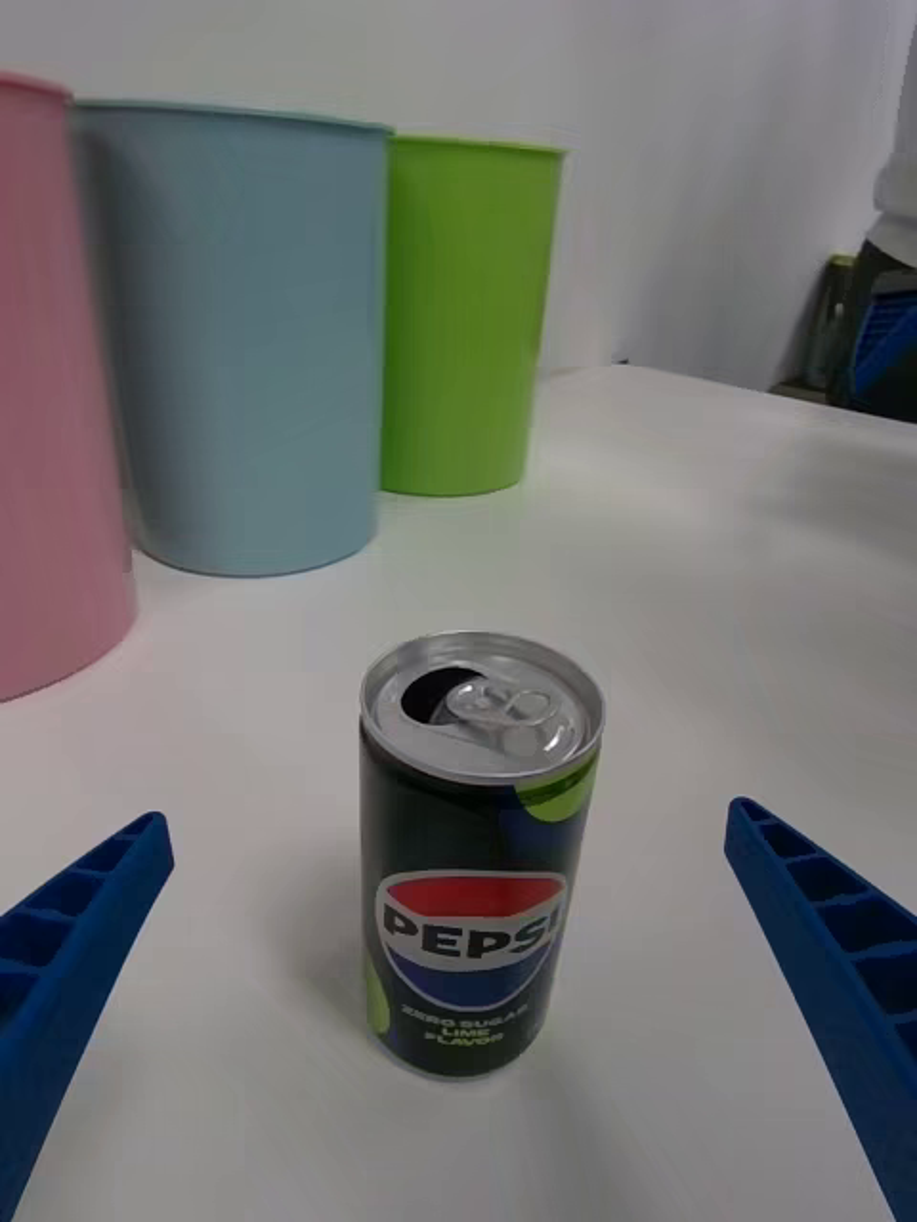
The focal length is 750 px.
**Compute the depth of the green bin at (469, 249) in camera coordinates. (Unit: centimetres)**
45.8 centimetres

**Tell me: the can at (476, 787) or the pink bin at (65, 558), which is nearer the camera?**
the can

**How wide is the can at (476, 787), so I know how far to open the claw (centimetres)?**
4.7 centimetres

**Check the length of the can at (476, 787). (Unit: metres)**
0.111 metres

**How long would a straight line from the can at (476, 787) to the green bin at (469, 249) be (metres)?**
0.407 metres

